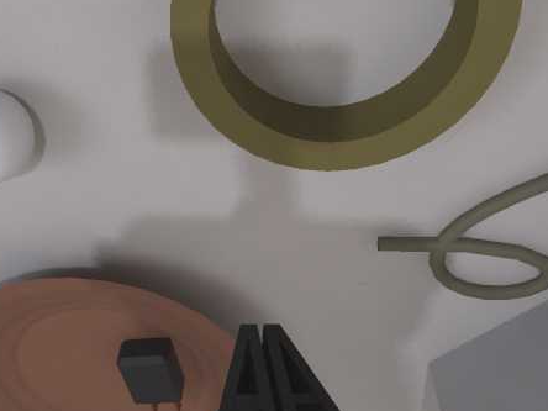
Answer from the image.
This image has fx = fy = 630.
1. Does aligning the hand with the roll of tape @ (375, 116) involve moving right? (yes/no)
Yes
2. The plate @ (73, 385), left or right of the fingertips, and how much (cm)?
left by 6.9
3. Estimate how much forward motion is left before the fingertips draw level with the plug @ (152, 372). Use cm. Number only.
16.4
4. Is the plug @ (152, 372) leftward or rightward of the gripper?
left
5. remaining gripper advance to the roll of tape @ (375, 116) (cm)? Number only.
12.8
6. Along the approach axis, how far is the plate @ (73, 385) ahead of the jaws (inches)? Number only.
7.7
